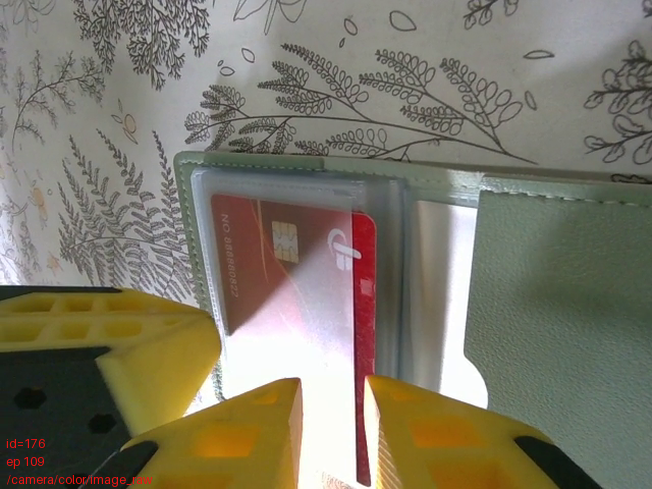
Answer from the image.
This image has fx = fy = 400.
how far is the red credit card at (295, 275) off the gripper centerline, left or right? 0.4 inches left
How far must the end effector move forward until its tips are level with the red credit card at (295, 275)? 1.0 inches
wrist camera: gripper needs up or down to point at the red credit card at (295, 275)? Up
